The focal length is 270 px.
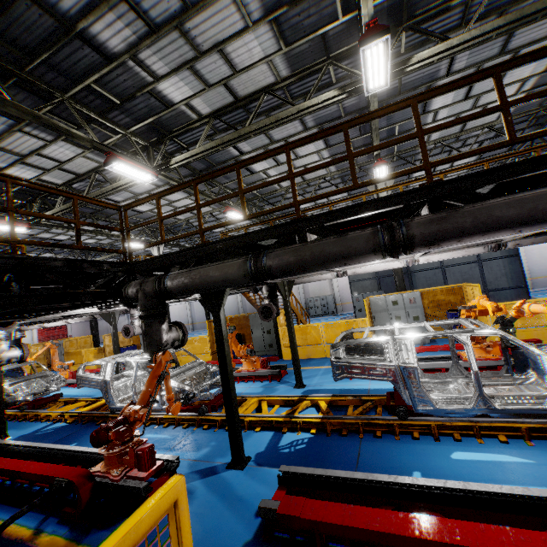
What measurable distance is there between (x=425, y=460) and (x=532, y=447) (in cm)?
165

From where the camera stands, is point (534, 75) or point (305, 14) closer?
point (305, 14)

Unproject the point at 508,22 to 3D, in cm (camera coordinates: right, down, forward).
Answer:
(512, -545, 594)

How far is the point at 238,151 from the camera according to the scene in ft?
37.3

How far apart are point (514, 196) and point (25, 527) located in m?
8.35

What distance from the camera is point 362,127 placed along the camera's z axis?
36.7ft

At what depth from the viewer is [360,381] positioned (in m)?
8.33

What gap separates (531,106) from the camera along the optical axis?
11570 millimetres

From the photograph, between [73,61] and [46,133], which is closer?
[73,61]

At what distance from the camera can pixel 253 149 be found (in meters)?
11.5

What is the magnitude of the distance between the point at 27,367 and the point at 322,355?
73.1ft

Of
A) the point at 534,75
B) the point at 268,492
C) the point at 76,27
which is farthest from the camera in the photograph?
the point at 534,75

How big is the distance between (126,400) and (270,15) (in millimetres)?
10885

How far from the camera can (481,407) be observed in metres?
4.54

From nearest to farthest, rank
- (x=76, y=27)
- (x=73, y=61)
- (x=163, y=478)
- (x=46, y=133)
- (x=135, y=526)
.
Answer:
1. (x=135, y=526)
2. (x=163, y=478)
3. (x=76, y=27)
4. (x=73, y=61)
5. (x=46, y=133)

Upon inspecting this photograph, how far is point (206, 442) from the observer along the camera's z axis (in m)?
6.09

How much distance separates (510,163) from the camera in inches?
140

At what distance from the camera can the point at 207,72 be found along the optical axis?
7.37 meters

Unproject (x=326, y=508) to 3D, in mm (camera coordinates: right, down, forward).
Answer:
(570, 2545, 2967)

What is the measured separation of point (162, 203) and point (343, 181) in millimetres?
10671

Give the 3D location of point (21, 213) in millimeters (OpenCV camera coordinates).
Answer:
(-4109, -984, 4465)

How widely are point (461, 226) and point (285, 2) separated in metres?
6.24

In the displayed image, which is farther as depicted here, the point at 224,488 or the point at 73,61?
the point at 73,61
